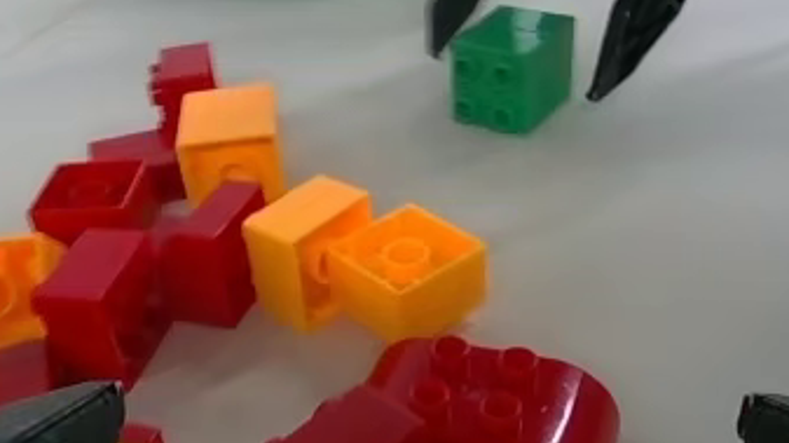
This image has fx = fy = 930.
estimated width of the green block at [511, 59]: 4.4 centimetres
estimated depth of the green block at [511, 59]: 30.6 centimetres
the yellow brick at [406, 275] depth (from camera): 23.0 centimetres
straight-line distance the yellow brick at [406, 275] to the green block at [511, 59]: 11.6 centimetres
